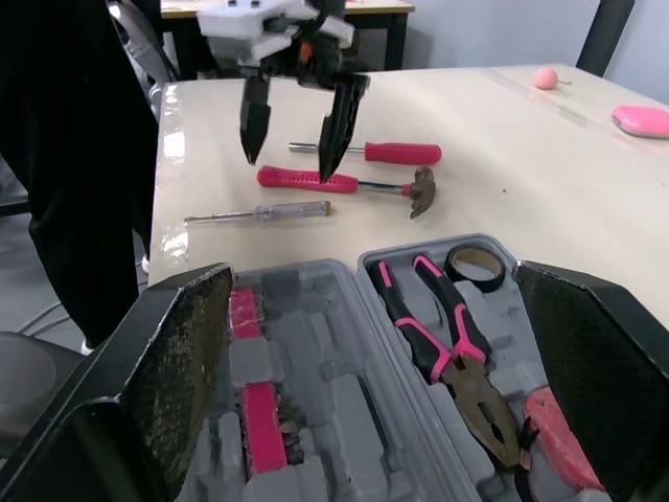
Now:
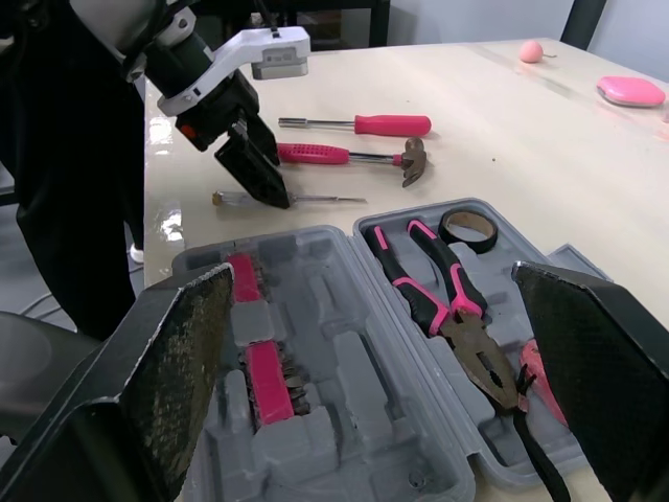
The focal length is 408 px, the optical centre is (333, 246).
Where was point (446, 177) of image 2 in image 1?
[455, 208]
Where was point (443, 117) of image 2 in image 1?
[454, 145]
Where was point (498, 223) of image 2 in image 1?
[505, 260]
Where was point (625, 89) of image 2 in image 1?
[641, 119]
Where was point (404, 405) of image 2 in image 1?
[400, 457]
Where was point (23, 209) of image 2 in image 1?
[35, 221]
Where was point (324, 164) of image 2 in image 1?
[332, 192]
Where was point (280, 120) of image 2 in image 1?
[290, 145]
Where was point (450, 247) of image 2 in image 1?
[455, 286]
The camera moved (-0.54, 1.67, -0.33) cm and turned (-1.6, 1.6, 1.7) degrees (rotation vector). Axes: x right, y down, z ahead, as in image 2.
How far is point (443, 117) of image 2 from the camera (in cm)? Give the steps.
Match in image 1: (454, 145)
Lens distortion: small
Without the rotation = (454, 145) rotated by (1.6, -1.6, -1.7) degrees = (439, 130)
Disparity in y = 130 - 117 = 13 px
Pixels from centre = 130 - 246 = -116 px
Depth = (focal length * move down - pixels from centre * move ahead) / disparity = (408 * 1.67 - (-116) * (-0.33)) / 13 = (681.36 - 38.28) / 13 = 643.08 / 13 = 49.5 cm
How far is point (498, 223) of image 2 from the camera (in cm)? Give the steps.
Match in image 1: (505, 260)
Lens distortion: small
Without the rotation = (505, 260) rotated by (1.6, -1.6, -1.7) degrees = (492, 244)
Disparity in y = 244 - 223 = 21 px
Pixels from centre = 244 - 246 = -2 px
Depth = (focal length * move down - pixels from centre * move ahead) / disparity = (408 * 1.67 - (-2) * (-0.33)) / 21 = (681.36 - 0.66) / 21 = 680.7 / 21 = 32.4 cm
